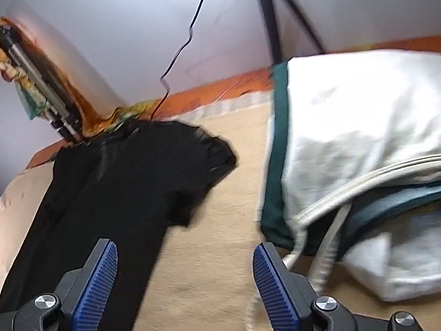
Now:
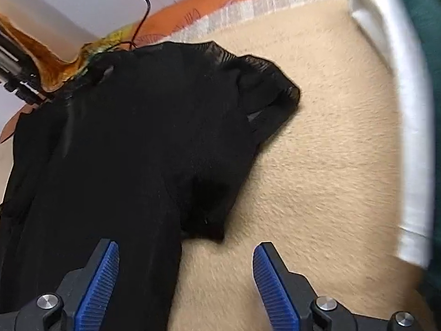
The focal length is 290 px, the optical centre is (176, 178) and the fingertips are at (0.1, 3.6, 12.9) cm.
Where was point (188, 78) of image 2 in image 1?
[182, 145]
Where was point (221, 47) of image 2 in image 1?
[204, 130]
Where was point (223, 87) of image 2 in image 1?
[200, 152]
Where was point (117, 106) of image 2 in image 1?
[141, 155]
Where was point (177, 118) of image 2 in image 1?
[175, 165]
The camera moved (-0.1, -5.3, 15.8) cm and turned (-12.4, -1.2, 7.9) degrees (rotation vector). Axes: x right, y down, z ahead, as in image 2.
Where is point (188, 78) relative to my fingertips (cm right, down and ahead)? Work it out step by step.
Match in image 1: (182, 145)
Lens distortion: small
With the camera's turn undone = (182, 145) rotated by (12.4, 1.2, -7.9) degrees = (179, 78)
Parallax in x = 179 - 188 = -9 px, too small to triangulate
Estimated depth ≈ 19.7 cm
Right of the camera ≈ 0.8 cm
Down from the camera ≈ -7.1 cm
From the fingertips = (right, down, depth) - fingertips = (0.8, -7.1, 19.7) - (0.1, 3.6, 12.9) = (0.7, -10.7, 6.8) cm
If I closed now, would that point be between the fingertips? no
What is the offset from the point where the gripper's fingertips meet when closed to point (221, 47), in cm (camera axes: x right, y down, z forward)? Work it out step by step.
Match in image 1: (204, 130)
Lens distortion: too large to triangulate
Estimated depth ≈ 19.7 cm
Right of the camera ≈ 3.3 cm
Down from the camera ≈ -9.7 cm
From the fingertips = (right, down, depth) - fingertips = (3.3, -9.7, 19.7) - (0.1, 3.6, 12.9) = (3.2, -13.3, 6.8) cm
If I closed now, would that point be between the fingertips? no
